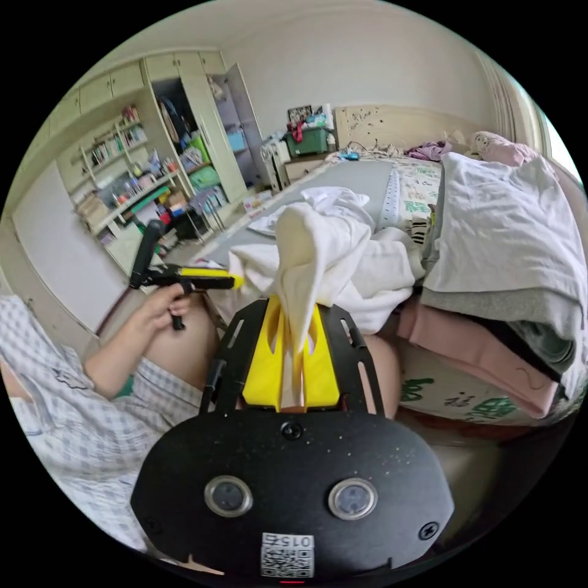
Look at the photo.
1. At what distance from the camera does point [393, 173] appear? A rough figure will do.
~28 inches.
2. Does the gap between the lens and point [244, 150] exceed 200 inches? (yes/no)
No.
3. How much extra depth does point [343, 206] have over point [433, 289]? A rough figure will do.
~12 inches.
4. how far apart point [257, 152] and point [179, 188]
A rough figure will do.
~50 inches.
